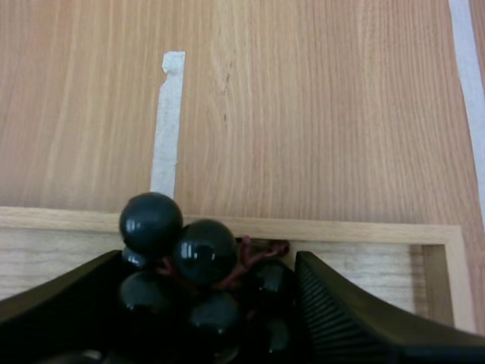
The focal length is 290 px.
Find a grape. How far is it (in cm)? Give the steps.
Location: (151, 221)
Opposite edges: (136, 251), (164, 195)
Apparent span = sqrt((164 - 136)**2 + (251 - 195)**2) = 63 px
Actual span ~ 1.9 cm
Depth = focal length * actual span / apparent span = 290 * 1.9 / 63 = 8.7 cm
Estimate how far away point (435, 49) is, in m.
0.156
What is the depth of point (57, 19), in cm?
15.8
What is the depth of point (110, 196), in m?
0.139
